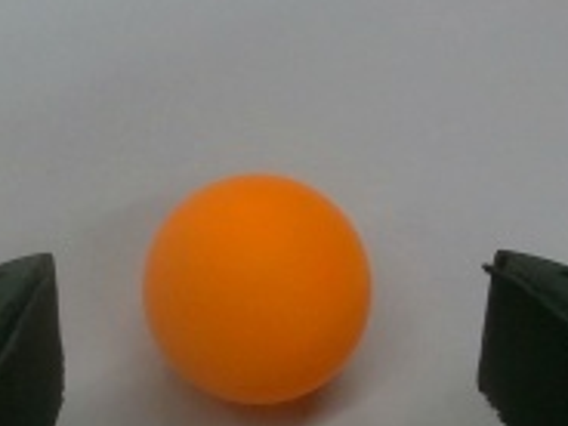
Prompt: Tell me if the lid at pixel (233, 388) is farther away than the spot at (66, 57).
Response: Not in frame

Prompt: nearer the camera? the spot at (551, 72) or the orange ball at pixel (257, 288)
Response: The orange ball at pixel (257, 288)

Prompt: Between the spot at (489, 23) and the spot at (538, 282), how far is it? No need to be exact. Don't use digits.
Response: One hundred twenty-seven millimetres

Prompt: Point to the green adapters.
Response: Can't see any green adapters

